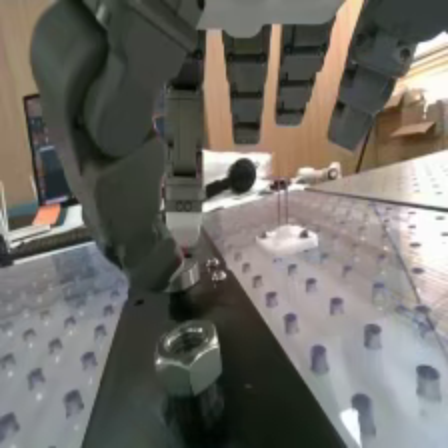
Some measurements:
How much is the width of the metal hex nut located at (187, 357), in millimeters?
18 mm
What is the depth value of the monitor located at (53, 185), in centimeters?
97.5 cm
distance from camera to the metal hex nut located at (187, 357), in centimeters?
7.5 cm
